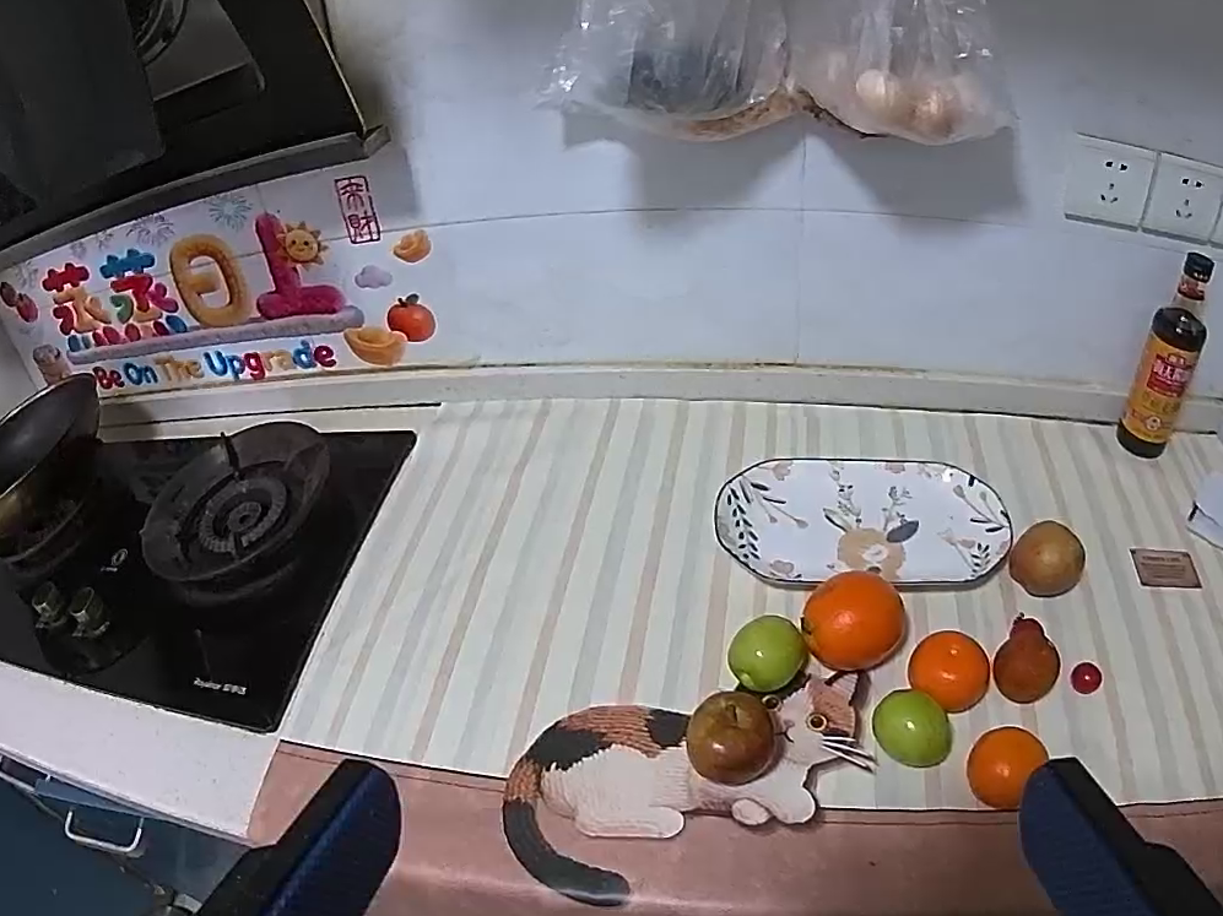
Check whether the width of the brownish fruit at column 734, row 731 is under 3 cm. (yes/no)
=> no
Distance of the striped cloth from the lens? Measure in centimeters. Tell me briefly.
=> Depth: 69.4 cm.
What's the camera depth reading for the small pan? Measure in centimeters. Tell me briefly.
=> Depth: 69.4 cm.
